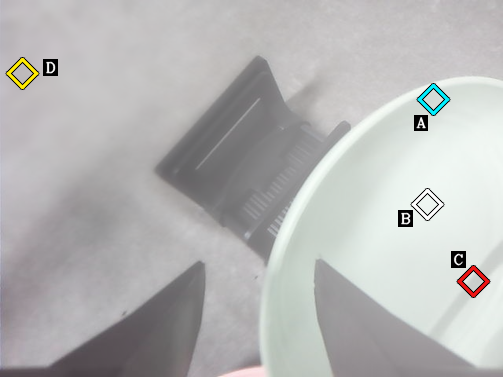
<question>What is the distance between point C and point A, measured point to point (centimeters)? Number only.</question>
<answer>12.7</answer>
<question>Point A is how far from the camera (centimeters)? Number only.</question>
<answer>14.7</answer>
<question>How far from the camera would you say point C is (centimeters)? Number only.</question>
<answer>21.3</answer>
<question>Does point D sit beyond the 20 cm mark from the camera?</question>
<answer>yes</answer>
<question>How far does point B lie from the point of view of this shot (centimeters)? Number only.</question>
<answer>19.1</answer>
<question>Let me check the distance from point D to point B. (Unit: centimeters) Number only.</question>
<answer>49.4</answer>
